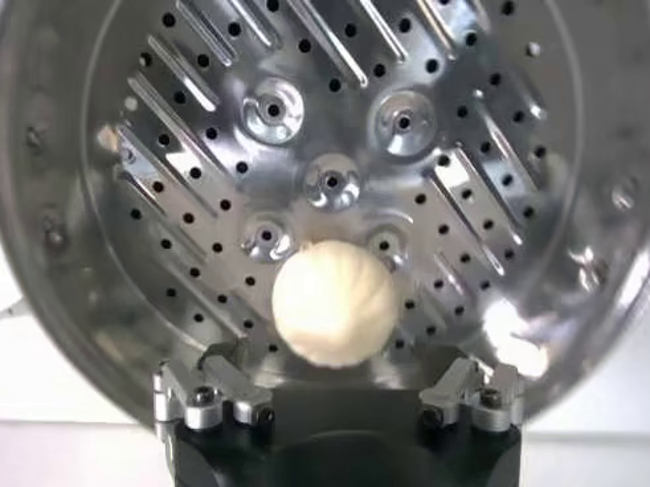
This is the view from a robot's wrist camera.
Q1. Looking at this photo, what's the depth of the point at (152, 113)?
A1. 24.0cm

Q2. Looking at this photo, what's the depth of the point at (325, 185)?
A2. 25.8cm

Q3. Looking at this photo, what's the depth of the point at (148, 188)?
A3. 25.4cm

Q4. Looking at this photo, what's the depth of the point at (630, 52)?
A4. 19.2cm

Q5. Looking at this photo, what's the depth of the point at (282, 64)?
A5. 23.3cm

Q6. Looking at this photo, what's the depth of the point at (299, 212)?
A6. 26.3cm

